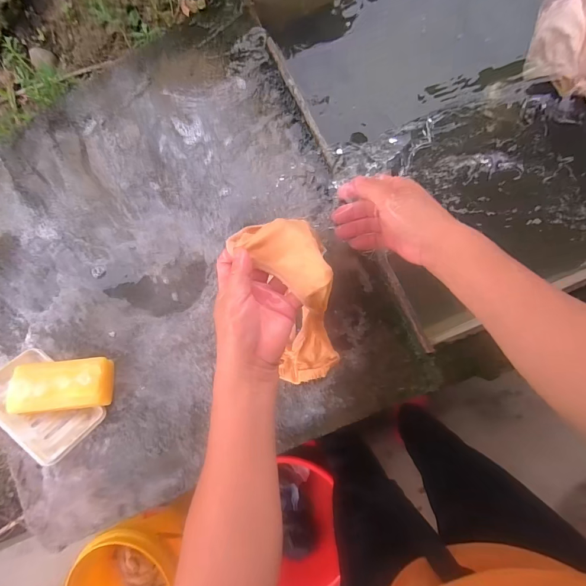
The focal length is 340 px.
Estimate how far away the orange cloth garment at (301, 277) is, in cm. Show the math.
Opposite edges: (259, 224), (323, 377)
Actual span: about 19.0 cm
Span in pixels = sqrt((323 - 259)^2 + (377 - 224)^2) = 166 px
Depth = focal length * actual span / span in pixels = 340 * 19.0 / 166 = 38.9 cm
